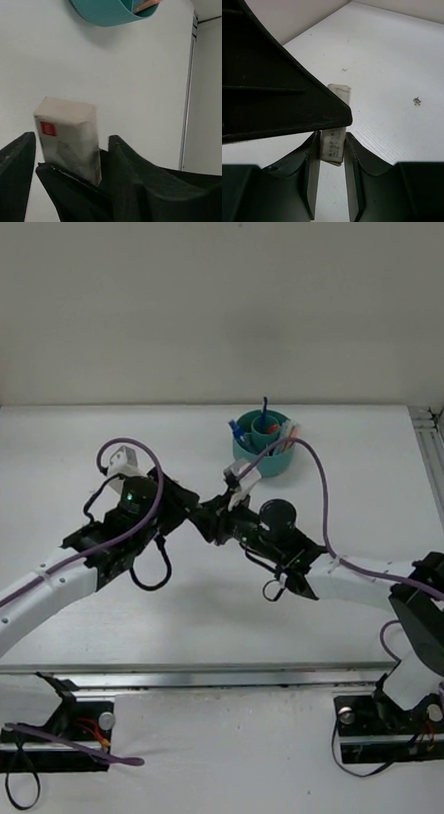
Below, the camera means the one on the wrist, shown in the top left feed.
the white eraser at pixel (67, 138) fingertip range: 2.1 centimeters
